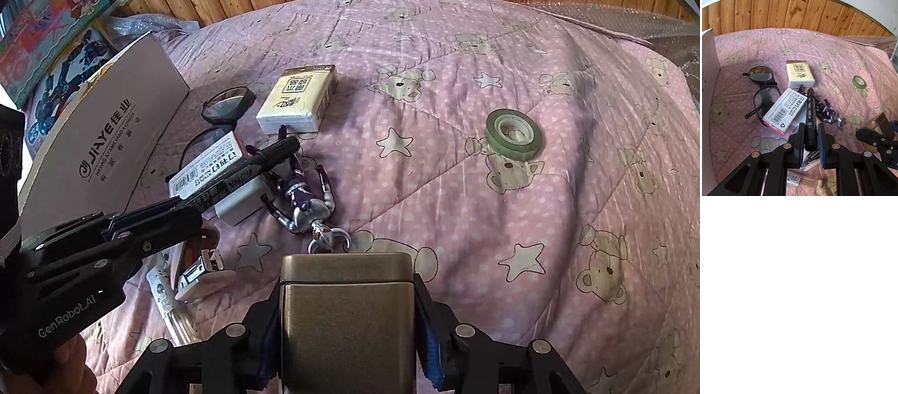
Prompt: Please determine whether the single black marker at (810,115) is closer to the camera than point (758,155).
Response: No.

Prompt: In this picture, how far from the camera is point (804,87), in inches? Tell me briefly.
Response: From the viewpoint of this photo, point (804,87) is 8.8in away.

Prompt: distance between the single black marker at (810,115) and point (846,91), in inches? Answer in a sentence.
Response: The direct distance between the single black marker at (810,115) and point (846,91) works out to 6.1in.

Prompt: Could you estimate how far point (893,121) is from the camera, in inches? Answer in a sentence.
Response: From the look of it, point (893,121) is 5.0in from the camera.

Prompt: How far is point (892,98) from me, looking through this camera, in inches? Answer in a sentence.
Response: From the look of it, point (892,98) is 10.8in from the camera.

Prompt: Work out how much farther point (846,91) lies from the camera than point (750,140) does. (in inches) Tell me briefly.
Response: Depth-wise, point (846,91) exceeds point (750,140) by 3.9in.

Prompt: Checking: how far is point (804,87) from point (893,121), in inches? Tell me briefly.
Response: Between point (804,87) and point (893,121), the distance is 7.6in.

Prompt: What distance is point (803,37) from the camera at, in inches? Tell me briefly.
Response: From the viewpoint of this photo, point (803,37) is 16.0in away.

